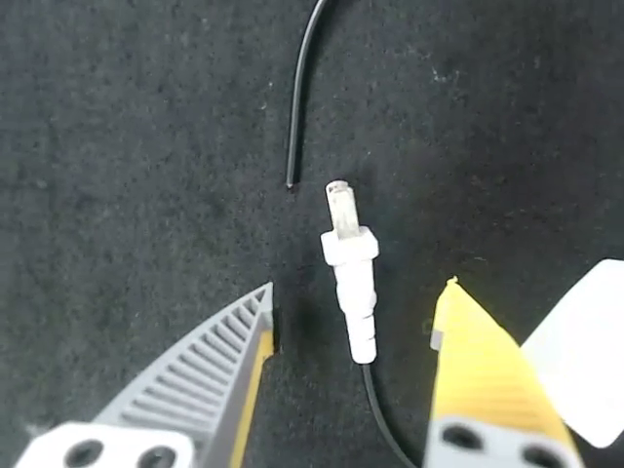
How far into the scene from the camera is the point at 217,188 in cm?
13.7

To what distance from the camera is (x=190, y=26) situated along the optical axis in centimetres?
13.4

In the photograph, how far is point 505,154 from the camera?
0.141 metres

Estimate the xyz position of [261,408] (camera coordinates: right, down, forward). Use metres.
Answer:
(-0.013, 0.057, 0.141)

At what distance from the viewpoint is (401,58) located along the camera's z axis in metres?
0.137

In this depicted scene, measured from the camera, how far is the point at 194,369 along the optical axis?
93 mm

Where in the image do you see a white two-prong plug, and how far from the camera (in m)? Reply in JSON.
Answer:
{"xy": [350, 284], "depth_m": 0.128}

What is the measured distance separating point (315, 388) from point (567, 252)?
0.092 m

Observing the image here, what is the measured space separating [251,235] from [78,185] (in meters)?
0.054

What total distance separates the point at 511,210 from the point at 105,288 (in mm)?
129

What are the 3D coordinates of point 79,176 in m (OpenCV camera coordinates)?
(-0.067, -0.015, 0.135)

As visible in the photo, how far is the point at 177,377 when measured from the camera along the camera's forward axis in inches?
3.55

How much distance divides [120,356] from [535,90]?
0.154 meters

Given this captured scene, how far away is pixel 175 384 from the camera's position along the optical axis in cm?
8.8

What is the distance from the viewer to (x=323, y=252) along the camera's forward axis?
140mm
